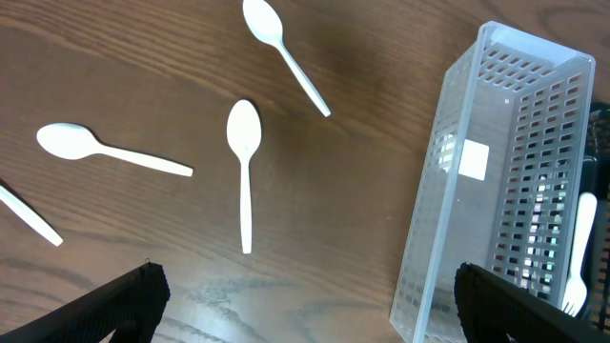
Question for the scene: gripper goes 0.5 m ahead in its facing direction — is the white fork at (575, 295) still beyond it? No
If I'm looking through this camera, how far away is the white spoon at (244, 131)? Around 0.350 m
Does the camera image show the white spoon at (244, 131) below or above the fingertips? Above
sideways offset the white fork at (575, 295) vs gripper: Right by 0.317 m
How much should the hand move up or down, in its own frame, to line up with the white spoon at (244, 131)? Down by 0.041 m
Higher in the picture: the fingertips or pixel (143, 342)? The fingertips
